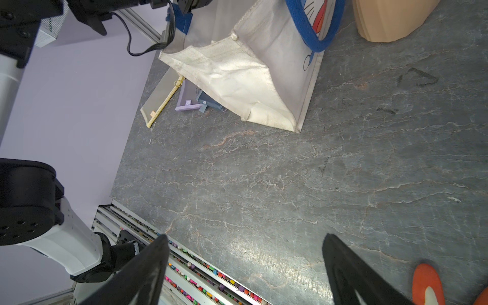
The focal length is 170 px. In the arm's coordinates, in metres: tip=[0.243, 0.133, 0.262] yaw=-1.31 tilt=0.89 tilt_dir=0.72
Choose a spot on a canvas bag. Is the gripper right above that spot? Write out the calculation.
Canvas bag: pixel (246, 48)
Spot straight below the gripper: (313, 219)
Gap right in the image ≈ -0.017 m
Gap up in the image ≈ 0.168 m
Image right, in the arm's axes = (cos(yaw), sin(yaw)) = (cos(-1.31), sin(-1.31)) = (0.258, -0.966)
Image up, in the arm's axes = (-sin(yaw), cos(yaw)) = (0.966, 0.258)
Move = gap right * image right + gap up * image up = -0.017 * (0.258, -0.966) + 0.168 * (0.966, 0.258) = (0.158, 0.060) m
Goal = tip + move = (0.243, 0.133) + (0.158, 0.060) = (0.401, 0.193) m
Distance to move = sqrt(0.158^2 + 0.060^2) = 0.169 m
Lined up (within 0.02 m)? 0.169 >= 0.02, so no
